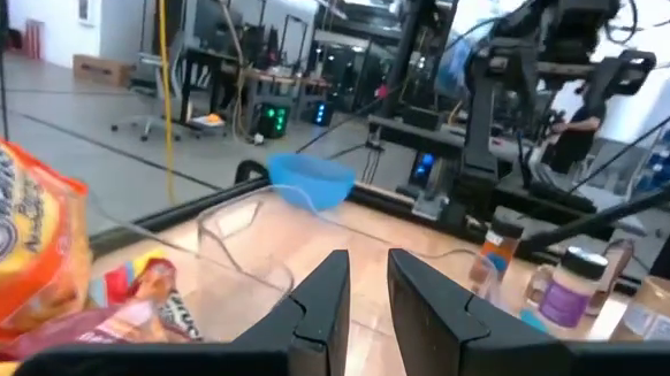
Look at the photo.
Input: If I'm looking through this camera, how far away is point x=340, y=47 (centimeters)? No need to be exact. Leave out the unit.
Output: 503
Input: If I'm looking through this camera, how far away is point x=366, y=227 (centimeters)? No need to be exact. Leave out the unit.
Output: 67
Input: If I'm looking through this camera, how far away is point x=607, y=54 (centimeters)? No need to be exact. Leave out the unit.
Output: 45
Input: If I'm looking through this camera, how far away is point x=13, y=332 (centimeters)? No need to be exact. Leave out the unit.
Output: 18
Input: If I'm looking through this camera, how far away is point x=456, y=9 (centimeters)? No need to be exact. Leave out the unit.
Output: 99
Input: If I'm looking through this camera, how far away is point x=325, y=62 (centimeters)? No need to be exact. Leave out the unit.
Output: 508
